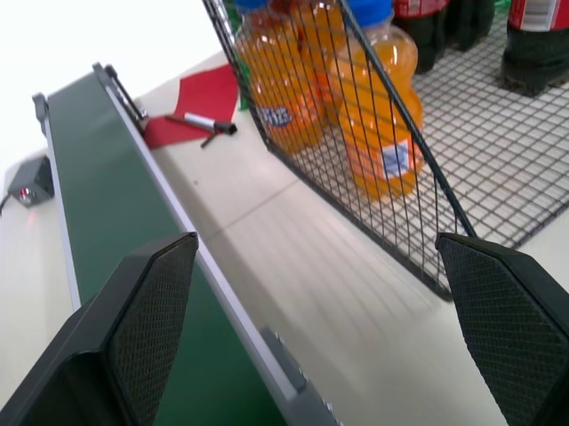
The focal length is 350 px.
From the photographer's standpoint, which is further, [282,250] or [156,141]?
[156,141]

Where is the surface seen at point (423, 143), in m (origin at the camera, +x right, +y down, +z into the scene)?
(0.059, -0.030, 0.150)

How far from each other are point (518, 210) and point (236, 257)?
0.22 m

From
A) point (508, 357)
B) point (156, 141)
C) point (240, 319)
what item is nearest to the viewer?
point (508, 357)

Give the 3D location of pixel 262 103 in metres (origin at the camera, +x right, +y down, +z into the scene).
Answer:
(-0.020, -0.101, 0.320)

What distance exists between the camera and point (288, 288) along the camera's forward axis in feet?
0.90

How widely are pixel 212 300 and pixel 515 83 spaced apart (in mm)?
348

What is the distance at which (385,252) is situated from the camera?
268mm

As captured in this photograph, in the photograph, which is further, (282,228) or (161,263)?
(282,228)

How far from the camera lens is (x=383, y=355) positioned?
22.1cm

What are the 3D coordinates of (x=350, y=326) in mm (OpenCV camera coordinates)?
(45, 77, 239)

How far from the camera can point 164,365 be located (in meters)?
0.08

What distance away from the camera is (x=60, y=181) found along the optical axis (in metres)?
0.33

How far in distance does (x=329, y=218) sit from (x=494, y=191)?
0.13 m

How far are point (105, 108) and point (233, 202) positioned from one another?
216 millimetres

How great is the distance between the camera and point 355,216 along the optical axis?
0.964 ft

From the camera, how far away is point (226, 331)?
0.578 feet

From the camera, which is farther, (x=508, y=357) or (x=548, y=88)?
(x=548, y=88)

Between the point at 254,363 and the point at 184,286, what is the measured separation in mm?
85

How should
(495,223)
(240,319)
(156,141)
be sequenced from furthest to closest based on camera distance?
(156,141), (495,223), (240,319)

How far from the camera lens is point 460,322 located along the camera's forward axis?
0.303 ft

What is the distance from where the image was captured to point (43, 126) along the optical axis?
0.46 m
